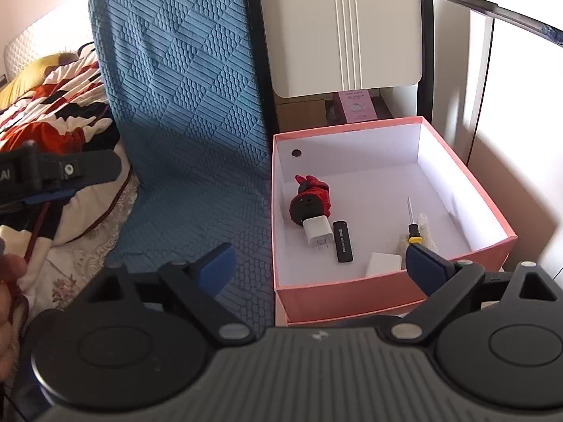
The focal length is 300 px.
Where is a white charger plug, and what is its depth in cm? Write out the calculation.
Position in the image: (317, 234)
Endpoints: (314, 217), (322, 244)
Span in pixels = sqrt((322 - 314)^2 + (244 - 217)^2) = 28 px
Actual span ≈ 4.7 cm
Depth = focal length * actual span / span in pixels = 300 * 4.7 / 28 = 50.4 cm
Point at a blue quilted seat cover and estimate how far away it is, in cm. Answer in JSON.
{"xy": [178, 90], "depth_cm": 50.1}
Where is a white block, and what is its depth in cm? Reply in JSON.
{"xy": [382, 264], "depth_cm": 43.2}
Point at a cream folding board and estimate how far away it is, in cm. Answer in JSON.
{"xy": [341, 19], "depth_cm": 45.2}
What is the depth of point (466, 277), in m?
0.077
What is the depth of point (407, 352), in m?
0.050
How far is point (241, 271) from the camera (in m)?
0.466
